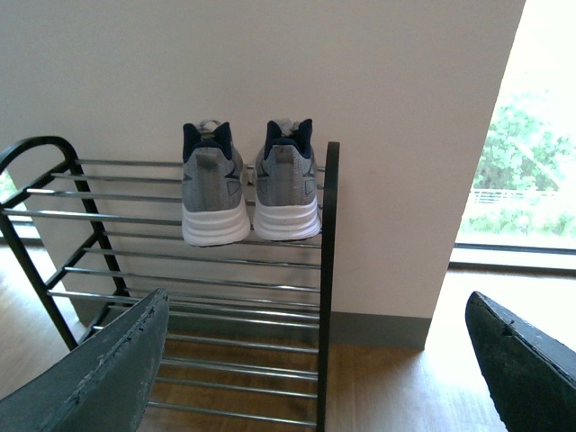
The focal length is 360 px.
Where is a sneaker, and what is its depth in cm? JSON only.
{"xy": [286, 202], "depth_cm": 39.6}
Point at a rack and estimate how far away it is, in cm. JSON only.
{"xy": [245, 359], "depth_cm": 88.6}
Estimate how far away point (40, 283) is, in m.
0.59
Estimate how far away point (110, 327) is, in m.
0.08
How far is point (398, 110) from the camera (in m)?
0.56
